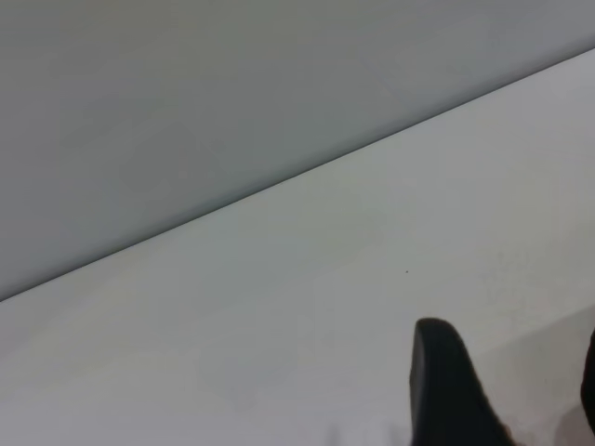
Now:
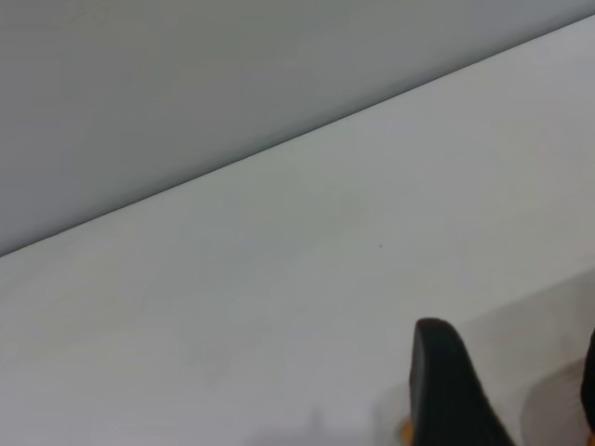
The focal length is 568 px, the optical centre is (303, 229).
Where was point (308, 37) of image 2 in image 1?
[331, 70]
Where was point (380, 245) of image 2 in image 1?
[407, 272]
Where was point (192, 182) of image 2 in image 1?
[220, 212]
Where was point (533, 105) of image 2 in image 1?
[557, 129]
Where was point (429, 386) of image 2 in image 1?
on the gripper
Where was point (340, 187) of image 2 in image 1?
[366, 214]
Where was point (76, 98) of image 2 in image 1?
[110, 134]
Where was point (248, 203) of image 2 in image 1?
[275, 231]
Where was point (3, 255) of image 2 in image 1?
[39, 286]
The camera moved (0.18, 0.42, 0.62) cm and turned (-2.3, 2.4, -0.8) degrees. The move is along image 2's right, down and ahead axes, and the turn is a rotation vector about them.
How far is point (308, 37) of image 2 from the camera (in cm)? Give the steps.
Match in image 1: (331, 70)
Lens distortion: small
Without the rotation = (331, 70) rotated by (2.3, -2.4, 0.8) degrees = (310, 46)
Parallax in y = 46 - 37 = 9 px, too small to triangulate
Estimated depth ≈ 42.2 cm
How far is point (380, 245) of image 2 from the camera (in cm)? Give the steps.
Match in image 1: (407, 272)
Lens distortion: small
Without the rotation = (407, 272) rotated by (2.3, -2.4, 0.8) degrees = (382, 250)
Parallax in y = 250 - 245 = 5 px, too small to triangulate
Estimated depth ≈ 45.1 cm
